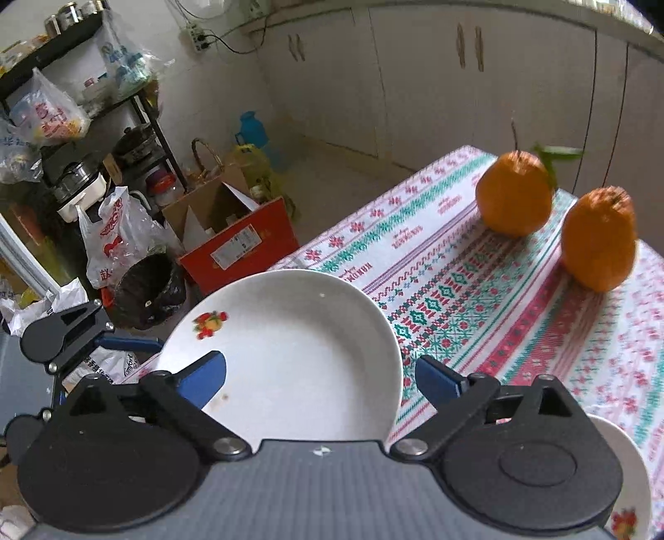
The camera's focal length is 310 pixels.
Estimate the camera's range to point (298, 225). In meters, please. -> 1.25 metres
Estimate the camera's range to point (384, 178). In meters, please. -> 1.32 metres
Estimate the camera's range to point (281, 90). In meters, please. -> 1.42 metres
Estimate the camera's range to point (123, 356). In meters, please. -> 0.74 metres
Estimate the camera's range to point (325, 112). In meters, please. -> 1.32 metres
